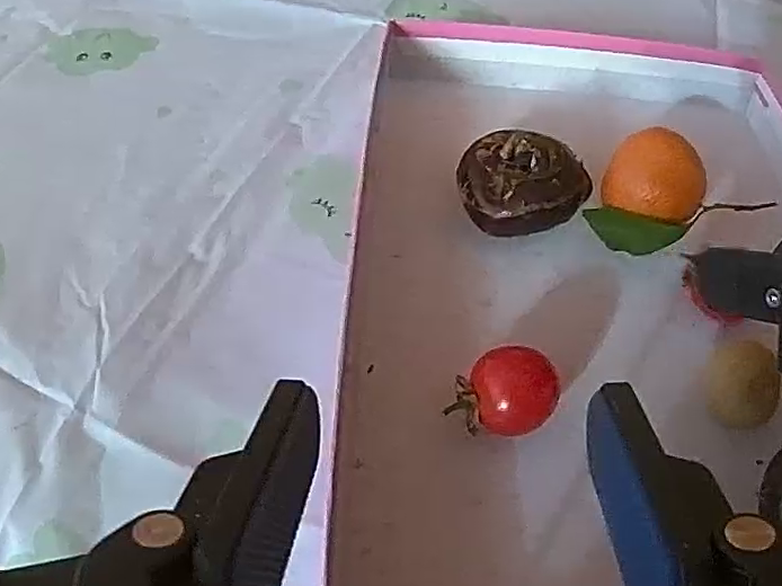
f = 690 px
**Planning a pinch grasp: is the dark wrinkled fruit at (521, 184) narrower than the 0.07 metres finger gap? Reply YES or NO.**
YES

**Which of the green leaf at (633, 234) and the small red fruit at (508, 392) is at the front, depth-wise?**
the small red fruit

